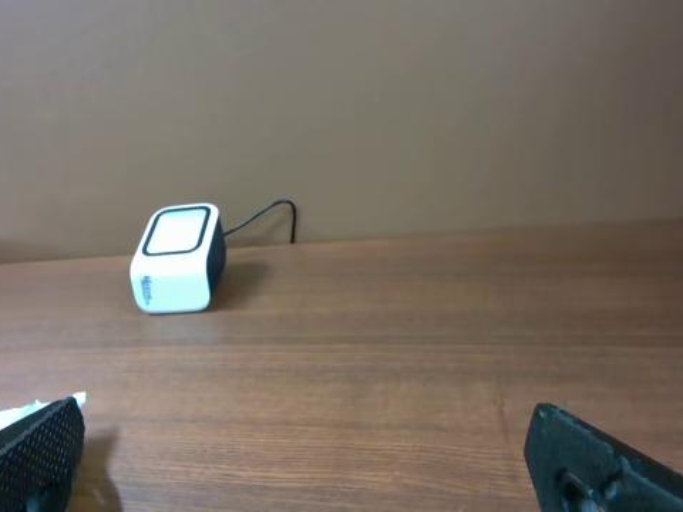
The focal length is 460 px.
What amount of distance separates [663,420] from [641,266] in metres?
0.225

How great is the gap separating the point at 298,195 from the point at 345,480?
1.307ft

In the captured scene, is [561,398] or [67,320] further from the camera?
[67,320]

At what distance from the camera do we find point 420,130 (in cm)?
56.9

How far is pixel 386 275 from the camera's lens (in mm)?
537

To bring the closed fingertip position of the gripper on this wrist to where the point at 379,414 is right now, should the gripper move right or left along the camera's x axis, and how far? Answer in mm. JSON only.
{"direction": "right", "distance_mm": 35}

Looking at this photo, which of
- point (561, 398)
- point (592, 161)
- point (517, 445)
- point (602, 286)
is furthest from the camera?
point (592, 161)

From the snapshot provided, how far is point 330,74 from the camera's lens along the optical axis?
545 millimetres

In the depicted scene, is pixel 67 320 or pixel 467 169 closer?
pixel 67 320

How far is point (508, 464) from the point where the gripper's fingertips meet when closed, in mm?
251

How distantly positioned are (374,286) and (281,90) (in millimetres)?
264

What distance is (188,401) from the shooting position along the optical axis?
1.226 feet

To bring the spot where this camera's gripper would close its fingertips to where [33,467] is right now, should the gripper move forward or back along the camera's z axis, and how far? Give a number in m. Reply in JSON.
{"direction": "back", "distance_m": 0.020}

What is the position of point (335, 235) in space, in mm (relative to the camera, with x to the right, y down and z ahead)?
(-10, -29, 643)

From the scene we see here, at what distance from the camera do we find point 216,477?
0.305m

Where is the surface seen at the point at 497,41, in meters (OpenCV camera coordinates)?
(0.171, -0.236, 0.521)

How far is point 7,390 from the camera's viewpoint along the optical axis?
40.7 cm

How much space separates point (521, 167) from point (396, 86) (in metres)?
0.184

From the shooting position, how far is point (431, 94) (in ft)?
1.802

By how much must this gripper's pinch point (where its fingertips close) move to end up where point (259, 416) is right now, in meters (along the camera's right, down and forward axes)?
(-0.056, 0.089, 0.258)

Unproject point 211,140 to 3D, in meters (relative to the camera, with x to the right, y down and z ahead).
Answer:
(-0.171, -0.152, 0.591)

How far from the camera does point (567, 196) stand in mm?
597

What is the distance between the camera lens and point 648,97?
1.767 feet

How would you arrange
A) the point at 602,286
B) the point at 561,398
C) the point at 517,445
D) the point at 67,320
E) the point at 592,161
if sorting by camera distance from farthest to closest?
the point at 592,161
the point at 67,320
the point at 602,286
the point at 561,398
the point at 517,445

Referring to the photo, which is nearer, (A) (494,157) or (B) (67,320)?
(B) (67,320)

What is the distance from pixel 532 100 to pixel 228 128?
367mm

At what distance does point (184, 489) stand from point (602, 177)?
0.567 m
